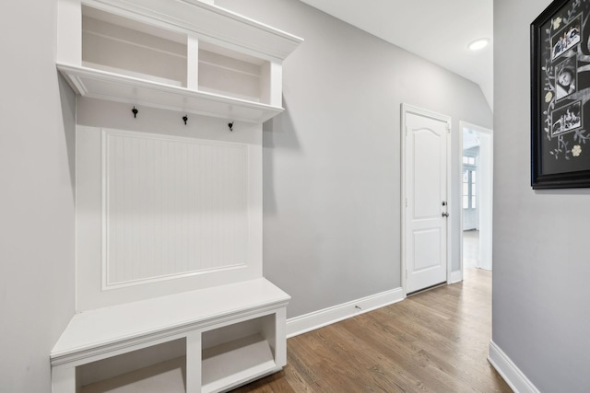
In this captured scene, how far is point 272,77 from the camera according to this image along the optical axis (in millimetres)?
1664

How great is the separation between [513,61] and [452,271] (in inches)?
104

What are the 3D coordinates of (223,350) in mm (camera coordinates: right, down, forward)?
(-468, 1008, 1688)

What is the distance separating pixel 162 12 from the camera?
1297 millimetres

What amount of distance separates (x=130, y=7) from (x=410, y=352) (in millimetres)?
2693

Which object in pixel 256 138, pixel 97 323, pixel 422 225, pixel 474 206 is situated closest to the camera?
pixel 97 323

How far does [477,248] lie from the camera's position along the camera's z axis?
5383mm

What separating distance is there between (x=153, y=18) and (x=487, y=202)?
4495mm

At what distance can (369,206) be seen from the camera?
2578mm

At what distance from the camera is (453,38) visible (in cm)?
264

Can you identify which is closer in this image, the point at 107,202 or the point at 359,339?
the point at 107,202

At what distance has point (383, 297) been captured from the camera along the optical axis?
8.73 feet

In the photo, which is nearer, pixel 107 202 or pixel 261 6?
pixel 107 202

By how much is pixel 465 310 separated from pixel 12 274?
10.6ft

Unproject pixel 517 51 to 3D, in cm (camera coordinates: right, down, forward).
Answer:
(131, -86, 152)

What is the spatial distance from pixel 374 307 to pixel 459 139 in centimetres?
247

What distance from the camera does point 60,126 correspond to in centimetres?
115

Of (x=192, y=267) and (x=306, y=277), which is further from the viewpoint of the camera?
(x=306, y=277)

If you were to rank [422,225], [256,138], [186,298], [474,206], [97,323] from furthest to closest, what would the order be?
[474,206] > [422,225] > [256,138] > [186,298] > [97,323]

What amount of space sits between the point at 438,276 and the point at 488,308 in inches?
25.1

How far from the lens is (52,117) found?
41.8 inches

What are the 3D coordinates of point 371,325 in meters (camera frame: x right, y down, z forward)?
(0.68, 1.14, 2.27)

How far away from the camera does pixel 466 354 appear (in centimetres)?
184
